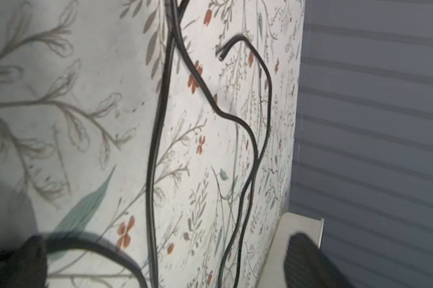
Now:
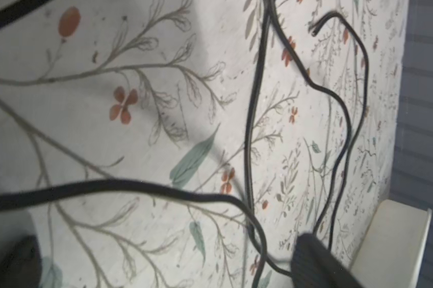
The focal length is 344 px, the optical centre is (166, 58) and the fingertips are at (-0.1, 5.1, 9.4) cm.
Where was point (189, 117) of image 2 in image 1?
[71, 165]
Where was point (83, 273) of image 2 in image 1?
out of view
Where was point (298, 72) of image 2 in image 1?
[204, 99]
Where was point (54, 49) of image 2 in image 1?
out of view
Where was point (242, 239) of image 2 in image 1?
out of view
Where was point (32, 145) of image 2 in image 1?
out of view
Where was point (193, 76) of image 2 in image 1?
[77, 113]
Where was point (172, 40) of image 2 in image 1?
[45, 69]
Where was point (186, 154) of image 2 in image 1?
[68, 213]
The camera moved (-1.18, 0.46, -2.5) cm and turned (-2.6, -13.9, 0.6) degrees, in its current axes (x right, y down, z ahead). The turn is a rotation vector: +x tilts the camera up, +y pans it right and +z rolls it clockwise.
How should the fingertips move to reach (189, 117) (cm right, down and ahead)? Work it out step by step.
Match in image 1: (71, 165)
Lens distortion: small
Without the rotation = (71, 165) rotated by (2.6, 13.9, -0.6) degrees = (158, 145)
Shift in x = 158 - 189 = -31 px
Pixels from centre = 158 - 166 = -8 px
Depth = (focal length * move right - pixels from centre * move ahead) / shift = (344 * (-1.18) - (-8) * (-2.5)) / (-31) = (-405.92 - 20) / (-31) = -425.92 / (-31) = 13.7 cm
Right of the camera ≈ 0.9 cm
Down from the camera ≈ 2.2 cm
Offset = (right, down, depth) - fingertips = (0.9, 2.2, 13.7) - (-0.1, 5.1, 9.4) = (1.0, -2.9, 4.3) cm
Between the fingers? no
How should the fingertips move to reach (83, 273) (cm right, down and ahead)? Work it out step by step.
Match in image 1: out of view, so can't triangulate
Estimated depth ≈ 11.2 cm
Right of the camera ≈ -2.7 cm
Down from the camera ≈ 6.6 cm
Offset = (right, down, depth) - fingertips = (-2.7, 6.6, 11.2) - (-0.1, 5.1, 9.4) = (-2.6, 1.5, 1.8) cm
Between the fingers? no
